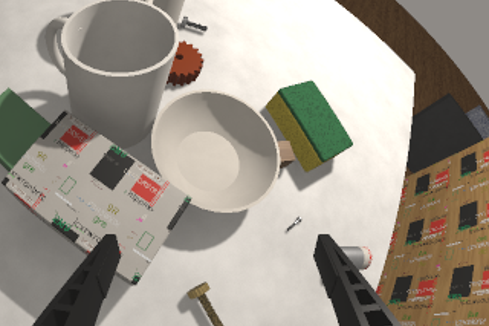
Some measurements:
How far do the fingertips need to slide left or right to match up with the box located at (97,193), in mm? Roughly 79 millimeters to the left for the box located at (97,193).
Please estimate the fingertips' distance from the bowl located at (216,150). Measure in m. approx 0.156 meters
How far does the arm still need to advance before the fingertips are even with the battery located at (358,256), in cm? Something like 9.9 centimeters.
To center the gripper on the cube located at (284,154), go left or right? For the cube located at (284,154), it's right.
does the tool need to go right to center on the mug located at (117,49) no
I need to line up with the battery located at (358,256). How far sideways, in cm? 14.9 centimeters to the right.
